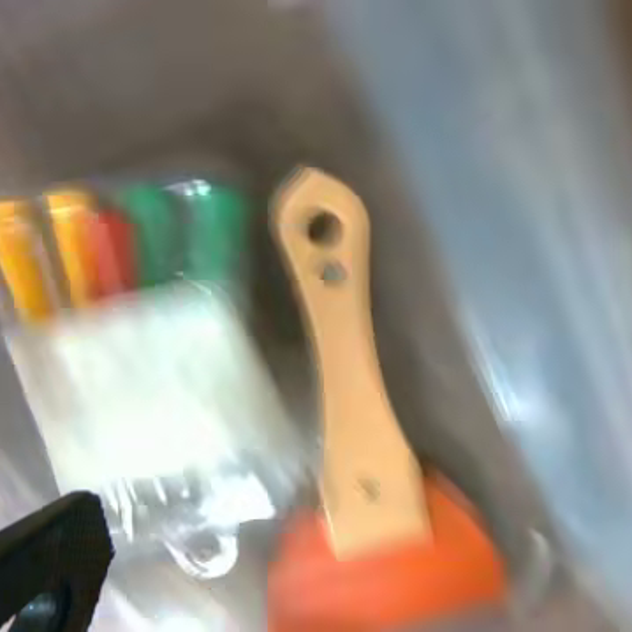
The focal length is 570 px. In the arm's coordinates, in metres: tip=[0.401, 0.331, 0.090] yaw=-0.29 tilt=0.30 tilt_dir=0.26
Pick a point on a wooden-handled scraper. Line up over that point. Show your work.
Wooden-handled scraper: at (342, 404)
Spot straight below the gripper: (297, 338)
Error right in the picture ≈ 0.009 m
Error up in the picture ≈ -0.013 m
Picture right, in the arm's axes = (cos(yaw), sin(yaw)) = (cos(-0.29), sin(-0.29)) = (0.958, -0.286)
Picture up, in the arm's axes = (-sin(yaw), cos(yaw)) = (0.286, 0.958)
Move = error right × picture right + error up × picture up = 0.009 × (0.958, -0.286) + (-0.013) × (0.286, 0.958) = (0.005, -0.015) m
Goal = tip + move = (0.401, 0.331) + (0.005, -0.015) = (0.406, 0.316) m
Length of the move = √(0.005² + (-0.015)²) = 0.016 m
Lined up to begin with (within 0.02 m)? 0.016 < 0.02, so yes
